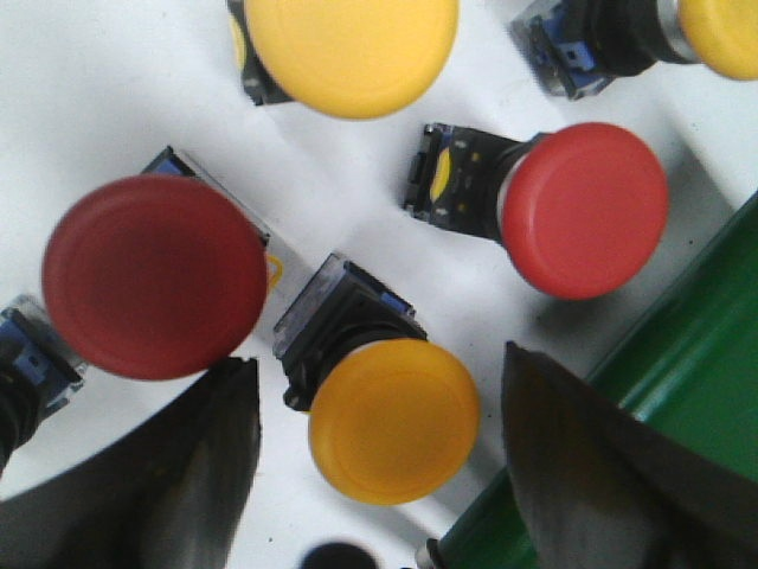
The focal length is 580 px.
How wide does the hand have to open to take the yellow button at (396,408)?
3.7 cm
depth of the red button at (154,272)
10.5 cm
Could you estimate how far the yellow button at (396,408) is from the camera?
12.3 cm
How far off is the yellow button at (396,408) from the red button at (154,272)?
5.6 cm
